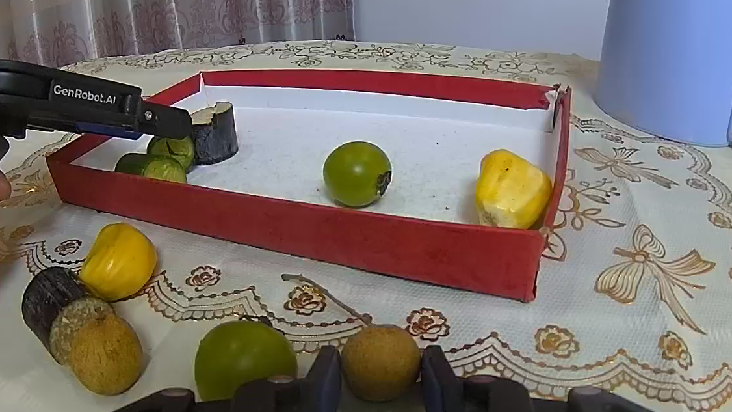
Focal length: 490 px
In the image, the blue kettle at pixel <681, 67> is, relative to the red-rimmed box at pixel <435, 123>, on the right.
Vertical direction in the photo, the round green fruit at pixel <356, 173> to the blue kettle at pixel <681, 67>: up.
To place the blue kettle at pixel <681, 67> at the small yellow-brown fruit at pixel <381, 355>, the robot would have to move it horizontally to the left in the image.
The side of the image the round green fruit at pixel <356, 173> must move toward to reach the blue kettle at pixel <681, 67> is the right.
